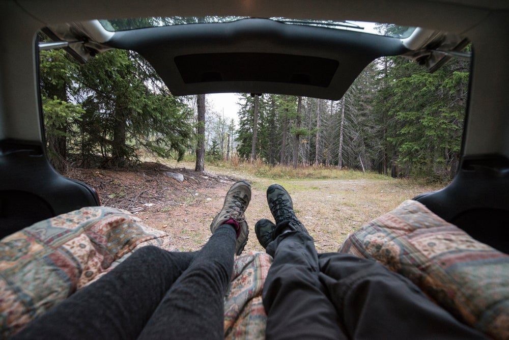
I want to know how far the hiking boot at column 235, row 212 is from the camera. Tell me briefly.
That's 75.4 cm.

